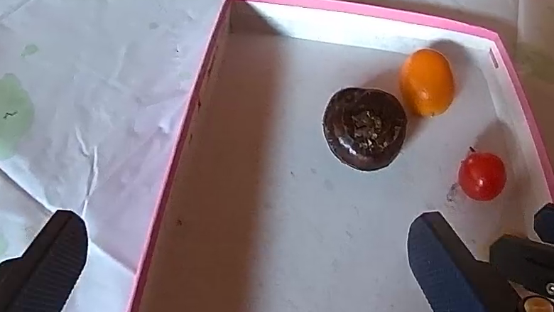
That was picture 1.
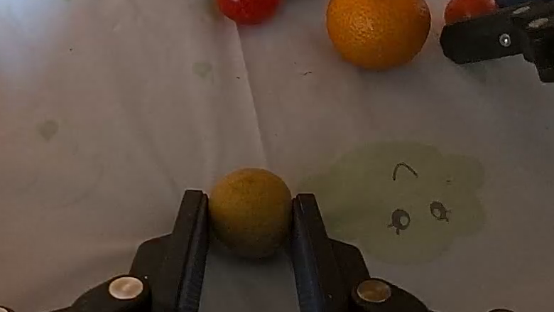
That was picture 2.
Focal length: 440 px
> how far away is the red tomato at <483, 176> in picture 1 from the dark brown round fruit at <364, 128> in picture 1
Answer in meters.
0.066
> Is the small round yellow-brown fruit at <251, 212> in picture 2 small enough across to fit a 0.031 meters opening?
yes
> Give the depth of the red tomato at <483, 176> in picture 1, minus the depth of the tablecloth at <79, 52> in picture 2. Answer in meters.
0.031
